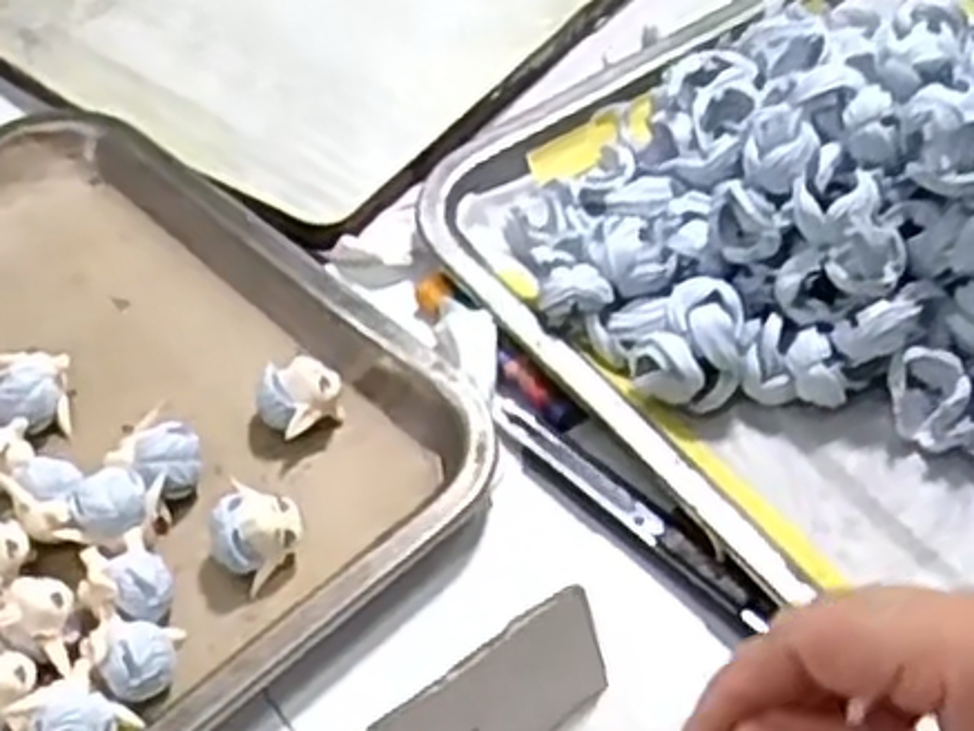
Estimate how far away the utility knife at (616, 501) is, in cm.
44.2
